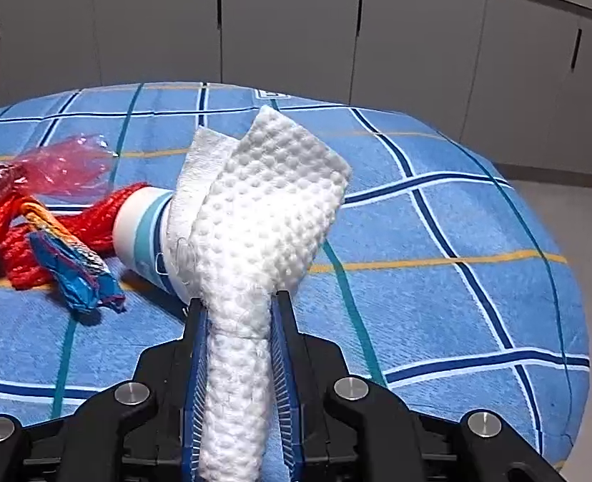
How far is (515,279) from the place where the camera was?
26.7 centimetres

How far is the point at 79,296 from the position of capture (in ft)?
0.697

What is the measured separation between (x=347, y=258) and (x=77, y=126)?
30.1cm

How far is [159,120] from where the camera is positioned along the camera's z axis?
0.417 m

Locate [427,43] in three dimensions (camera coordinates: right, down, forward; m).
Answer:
(0.440, -0.616, 1.278)

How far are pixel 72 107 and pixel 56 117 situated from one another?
0.030 m

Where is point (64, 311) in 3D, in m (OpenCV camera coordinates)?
(-0.131, 0.043, 0.227)

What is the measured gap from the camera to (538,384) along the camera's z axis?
20.8 cm

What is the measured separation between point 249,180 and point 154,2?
4.425 feet

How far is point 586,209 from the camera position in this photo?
1516 millimetres

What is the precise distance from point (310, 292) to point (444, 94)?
4.415ft

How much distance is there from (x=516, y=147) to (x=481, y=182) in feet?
4.554

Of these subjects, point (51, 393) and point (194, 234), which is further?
point (51, 393)

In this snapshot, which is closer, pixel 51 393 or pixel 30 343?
pixel 51 393

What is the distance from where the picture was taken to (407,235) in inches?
11.73

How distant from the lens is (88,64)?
1.306m

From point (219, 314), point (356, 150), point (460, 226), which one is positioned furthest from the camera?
point (356, 150)

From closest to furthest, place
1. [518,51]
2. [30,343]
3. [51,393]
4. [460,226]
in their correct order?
[51,393], [30,343], [460,226], [518,51]

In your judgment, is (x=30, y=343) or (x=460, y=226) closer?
(x=30, y=343)

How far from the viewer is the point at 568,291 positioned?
0.921ft

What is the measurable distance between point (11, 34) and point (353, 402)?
1692mm

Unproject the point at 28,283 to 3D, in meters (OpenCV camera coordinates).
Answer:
(-0.161, 0.029, 0.234)

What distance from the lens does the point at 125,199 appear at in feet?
0.857
